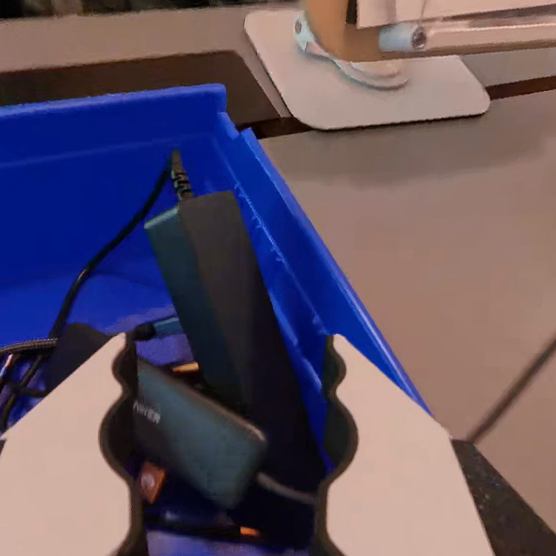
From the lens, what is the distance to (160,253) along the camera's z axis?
199 mm

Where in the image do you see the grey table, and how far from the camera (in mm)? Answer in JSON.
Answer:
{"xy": [547, 492], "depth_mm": 299}

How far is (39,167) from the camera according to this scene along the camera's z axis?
25.5 centimetres

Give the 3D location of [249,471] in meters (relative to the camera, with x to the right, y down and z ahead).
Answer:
(-0.013, 0.083, 0.182)

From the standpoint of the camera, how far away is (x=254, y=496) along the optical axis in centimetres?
21.2

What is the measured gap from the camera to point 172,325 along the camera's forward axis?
23.1cm

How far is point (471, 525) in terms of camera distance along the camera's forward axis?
0.233 feet

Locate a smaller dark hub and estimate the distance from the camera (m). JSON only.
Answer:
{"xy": [199, 444], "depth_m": 0.189}

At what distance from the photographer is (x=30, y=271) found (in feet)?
0.96

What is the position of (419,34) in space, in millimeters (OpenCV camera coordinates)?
(87, -148, 362)

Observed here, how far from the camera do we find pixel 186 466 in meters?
0.19

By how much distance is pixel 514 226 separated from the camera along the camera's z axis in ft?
1.49
